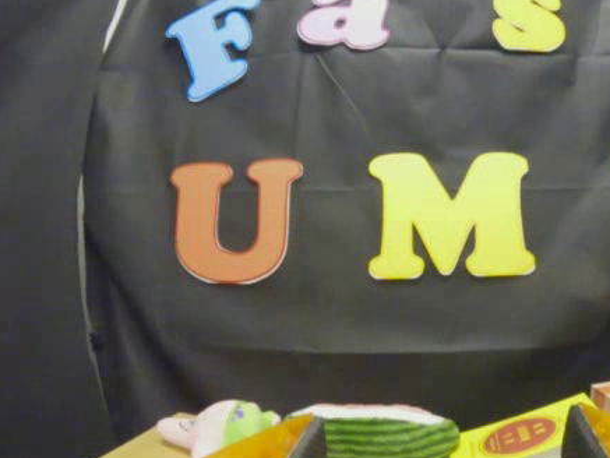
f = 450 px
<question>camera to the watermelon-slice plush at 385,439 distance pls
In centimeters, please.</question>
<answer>About 61.6 cm.</answer>
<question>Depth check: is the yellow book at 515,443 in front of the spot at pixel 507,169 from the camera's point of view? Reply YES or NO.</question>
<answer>YES.</answer>
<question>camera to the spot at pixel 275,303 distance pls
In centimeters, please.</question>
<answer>About 97.4 cm.</answer>
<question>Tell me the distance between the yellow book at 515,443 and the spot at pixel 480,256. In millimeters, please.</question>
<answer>About 444 mm.</answer>
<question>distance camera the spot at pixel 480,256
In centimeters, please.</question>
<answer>About 87.1 cm.</answer>
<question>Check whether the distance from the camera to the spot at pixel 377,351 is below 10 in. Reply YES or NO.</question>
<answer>NO.</answer>
